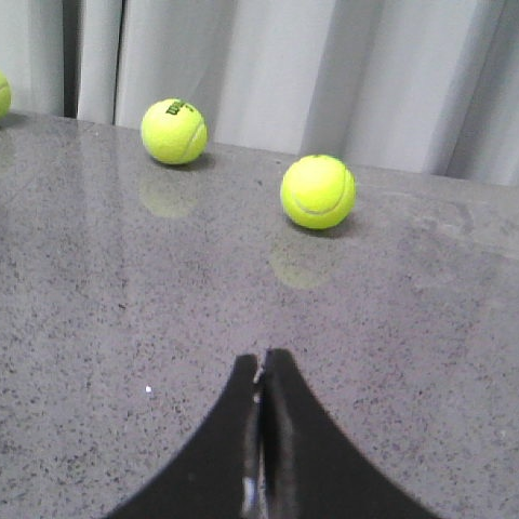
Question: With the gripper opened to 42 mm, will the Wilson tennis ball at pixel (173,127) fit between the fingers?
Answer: No.

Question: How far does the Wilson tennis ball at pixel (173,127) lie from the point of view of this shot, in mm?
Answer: 535 mm.

